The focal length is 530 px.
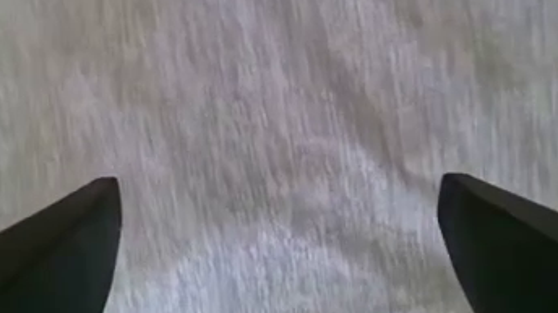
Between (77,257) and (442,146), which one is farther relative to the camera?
(442,146)

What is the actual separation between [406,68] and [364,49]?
1.5cm

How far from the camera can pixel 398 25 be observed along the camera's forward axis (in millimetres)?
174

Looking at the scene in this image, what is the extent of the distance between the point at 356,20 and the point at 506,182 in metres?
0.07

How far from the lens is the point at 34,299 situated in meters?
0.07

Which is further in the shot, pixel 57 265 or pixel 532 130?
pixel 532 130

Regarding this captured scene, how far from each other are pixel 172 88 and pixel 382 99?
0.224ft

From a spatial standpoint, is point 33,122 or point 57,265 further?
point 33,122

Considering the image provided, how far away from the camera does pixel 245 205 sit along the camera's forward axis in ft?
0.57

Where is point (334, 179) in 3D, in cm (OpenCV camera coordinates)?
(1.8, 0.7, 17.5)

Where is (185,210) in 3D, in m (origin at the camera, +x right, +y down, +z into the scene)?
(-0.031, 0.017, 0.172)

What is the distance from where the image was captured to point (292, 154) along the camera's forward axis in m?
0.17

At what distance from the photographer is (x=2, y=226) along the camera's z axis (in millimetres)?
169

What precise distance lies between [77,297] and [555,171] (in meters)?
0.16

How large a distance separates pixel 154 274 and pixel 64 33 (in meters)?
0.09

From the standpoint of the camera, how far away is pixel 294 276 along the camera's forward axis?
0.18m

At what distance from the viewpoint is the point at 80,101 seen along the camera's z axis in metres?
0.17

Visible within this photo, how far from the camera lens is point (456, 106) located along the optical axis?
0.579ft

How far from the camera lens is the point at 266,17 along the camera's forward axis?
0.17 meters

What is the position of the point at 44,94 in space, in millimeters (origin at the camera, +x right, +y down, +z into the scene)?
(-78, -20, 168)

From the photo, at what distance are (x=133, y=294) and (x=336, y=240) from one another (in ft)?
0.23
